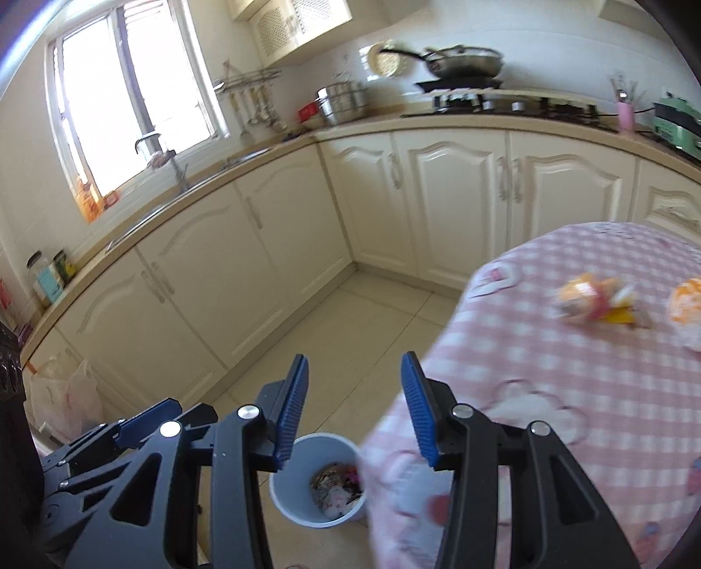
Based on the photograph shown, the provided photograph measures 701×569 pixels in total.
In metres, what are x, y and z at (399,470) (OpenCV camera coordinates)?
(0.026, 0.102, 0.129)

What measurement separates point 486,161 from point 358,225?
0.722 meters

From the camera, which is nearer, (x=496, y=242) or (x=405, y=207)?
(x=496, y=242)

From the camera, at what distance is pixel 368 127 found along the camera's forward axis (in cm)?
86.7

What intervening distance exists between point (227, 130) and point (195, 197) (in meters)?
0.789

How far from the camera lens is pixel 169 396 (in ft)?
2.872

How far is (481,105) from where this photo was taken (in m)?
0.739

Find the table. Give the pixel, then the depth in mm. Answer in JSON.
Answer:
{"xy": [570, 394], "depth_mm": 123}

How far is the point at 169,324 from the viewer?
32.64 inches

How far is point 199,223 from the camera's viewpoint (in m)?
0.822

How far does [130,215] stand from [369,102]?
1.485 meters

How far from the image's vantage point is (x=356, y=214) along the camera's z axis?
124.5 cm

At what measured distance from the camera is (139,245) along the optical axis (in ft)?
2.208

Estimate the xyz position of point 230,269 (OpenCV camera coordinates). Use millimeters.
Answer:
(-476, -92, 971)

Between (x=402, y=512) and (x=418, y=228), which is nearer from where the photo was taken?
(x=402, y=512)

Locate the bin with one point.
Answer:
[307,517]

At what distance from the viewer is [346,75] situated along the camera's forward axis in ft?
3.586

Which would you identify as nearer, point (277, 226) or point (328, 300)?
point (277, 226)

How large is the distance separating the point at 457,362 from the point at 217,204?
0.957 m
